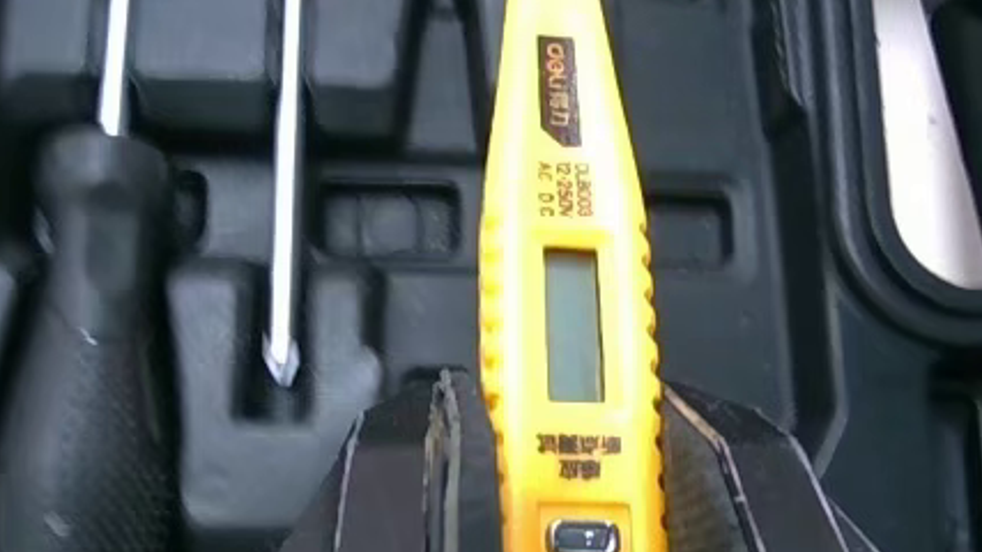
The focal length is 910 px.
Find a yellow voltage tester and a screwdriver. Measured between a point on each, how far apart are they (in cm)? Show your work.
Yellow voltage tester: pixel (566, 318), depth ≈ 9.4 cm
Screwdriver: pixel (81, 479), depth ≈ 12.6 cm
Difference in the image plane ≈ 6.8 cm
Depth difference = 12.6 - 9.4 = 3.2 cm
Distance = √(difference in the image plane² + depth difference²) = √(6.8² + 3.2²) = 7.5 cm
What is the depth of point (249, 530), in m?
0.128
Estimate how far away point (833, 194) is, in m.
0.145
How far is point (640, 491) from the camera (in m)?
0.088
